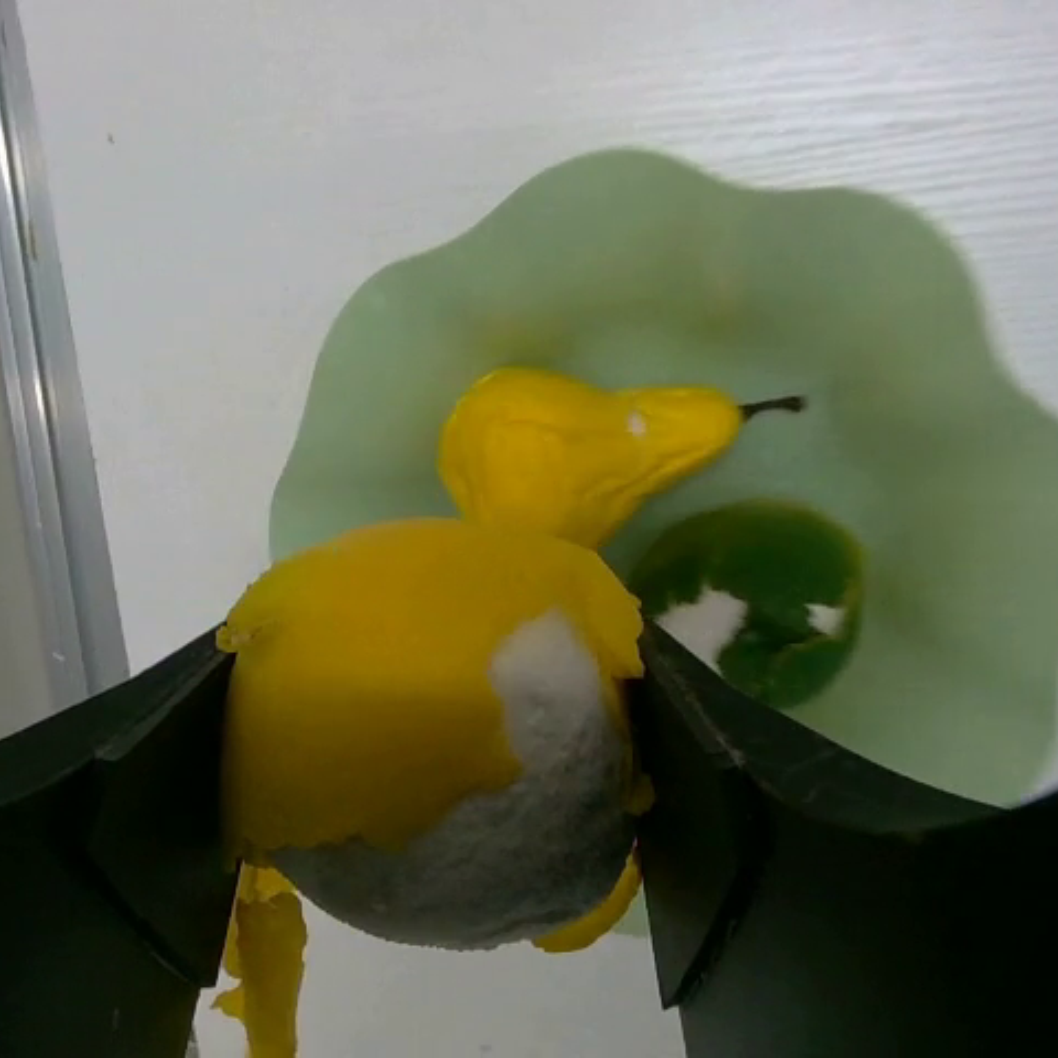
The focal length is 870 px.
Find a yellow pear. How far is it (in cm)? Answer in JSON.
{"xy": [558, 452], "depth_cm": 24.6}
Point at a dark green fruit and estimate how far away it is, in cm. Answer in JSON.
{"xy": [757, 598], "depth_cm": 24.2}
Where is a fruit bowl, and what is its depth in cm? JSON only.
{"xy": [933, 331], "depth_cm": 21.6}
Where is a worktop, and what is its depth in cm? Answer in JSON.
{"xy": [340, 133], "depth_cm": 29.7}
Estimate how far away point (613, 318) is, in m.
0.26
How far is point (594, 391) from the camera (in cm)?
26.3
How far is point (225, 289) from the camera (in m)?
0.32
